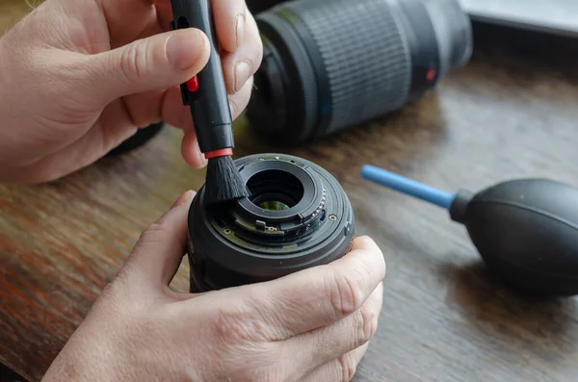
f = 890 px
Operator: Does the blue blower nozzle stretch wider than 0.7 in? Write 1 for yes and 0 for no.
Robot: 0
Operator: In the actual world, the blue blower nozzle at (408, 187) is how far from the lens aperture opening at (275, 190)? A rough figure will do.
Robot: Roughly 4 in.
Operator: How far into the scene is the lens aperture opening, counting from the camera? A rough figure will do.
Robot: Roughly 13 in.
